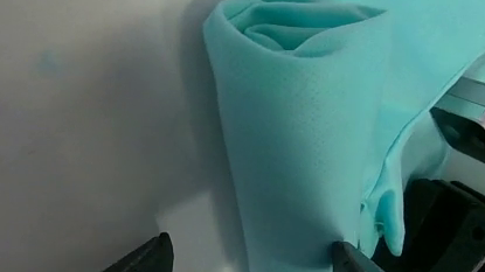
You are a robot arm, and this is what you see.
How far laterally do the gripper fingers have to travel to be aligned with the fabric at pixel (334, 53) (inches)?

right by 1 inch

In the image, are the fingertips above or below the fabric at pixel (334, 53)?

below

